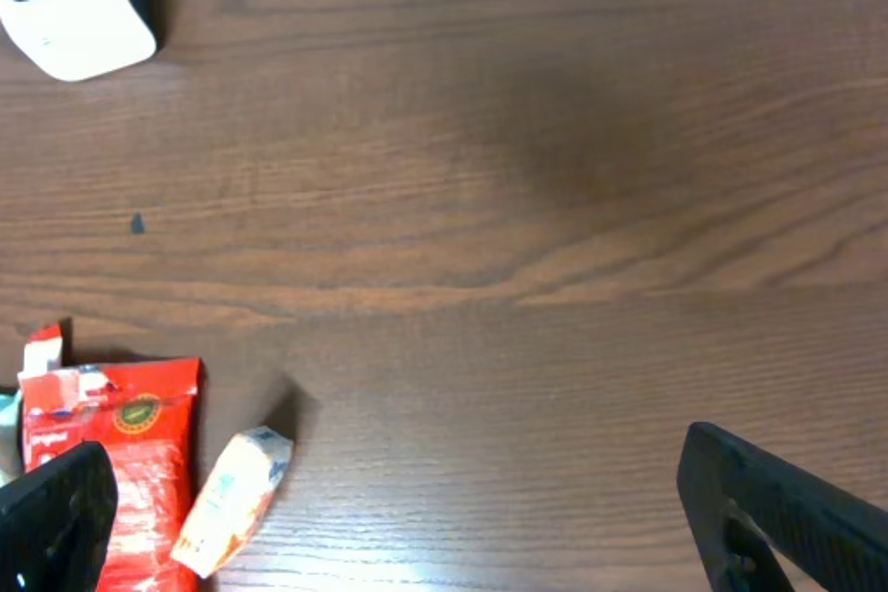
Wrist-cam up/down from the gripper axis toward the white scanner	up
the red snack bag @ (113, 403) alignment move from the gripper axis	left 17 centimeters, then down 15 centimeters
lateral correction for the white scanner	left 21 centimeters
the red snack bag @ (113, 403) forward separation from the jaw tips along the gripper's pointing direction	22 centimeters
